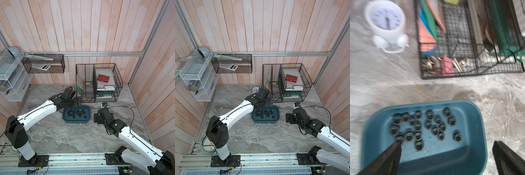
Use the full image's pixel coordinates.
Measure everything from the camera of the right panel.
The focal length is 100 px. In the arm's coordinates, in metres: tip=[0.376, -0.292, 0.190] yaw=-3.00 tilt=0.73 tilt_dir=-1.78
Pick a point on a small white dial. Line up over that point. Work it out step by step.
Small white dial: pixel (387, 19)
Spot straight below the gripper: (428, 124)
Gap right in the image ≈ -0.113 m
Gap up in the image ≈ 0.242 m
Image right, in the arm's axes = (cos(yaw), sin(yaw)) = (cos(-3.00), sin(-3.00)) = (-0.990, -0.141)
Image up, in the arm's axes = (-sin(yaw), cos(yaw)) = (0.141, -0.990)
Move = gap right × image right + gap up × image up = -0.113 × (-0.990, -0.141) + 0.242 × (0.141, -0.990) = (0.146, -0.224) m
Goal = tip + move = (0.376, -0.292) + (0.146, -0.224) = (0.522, -0.516) m
Length of the move = √(0.146² + (-0.224)²) = 0.267 m
Already lined up (within 0.02 m)? 0.267 ≥ 0.02, so no
